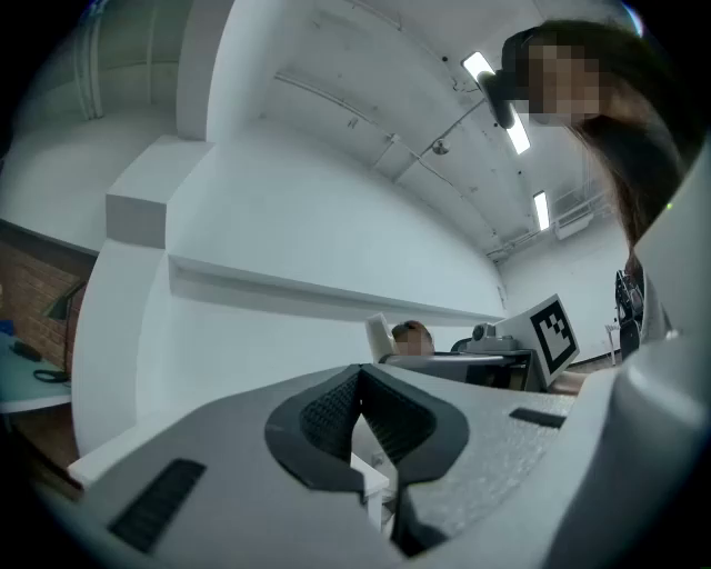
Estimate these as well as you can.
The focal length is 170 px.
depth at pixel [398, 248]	1.5 m
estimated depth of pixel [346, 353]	1.0 m
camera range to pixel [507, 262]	3.8 m
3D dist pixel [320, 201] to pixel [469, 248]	3.0 m
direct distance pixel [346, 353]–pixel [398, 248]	1.0 m
